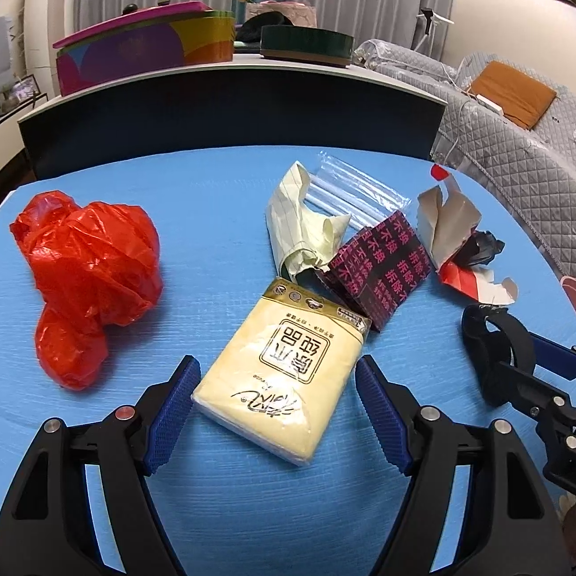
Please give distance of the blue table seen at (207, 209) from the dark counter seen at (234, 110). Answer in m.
0.147 meters or so.
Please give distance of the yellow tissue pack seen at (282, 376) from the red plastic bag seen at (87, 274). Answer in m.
0.088 meters or so.
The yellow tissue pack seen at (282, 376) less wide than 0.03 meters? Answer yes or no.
No
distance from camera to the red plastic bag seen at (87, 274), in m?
The camera is 0.089 meters from the red plastic bag seen at (87, 274).
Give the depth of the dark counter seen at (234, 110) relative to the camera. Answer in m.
It's about 0.256 meters away.
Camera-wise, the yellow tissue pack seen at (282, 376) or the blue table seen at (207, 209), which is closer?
The yellow tissue pack is closest.
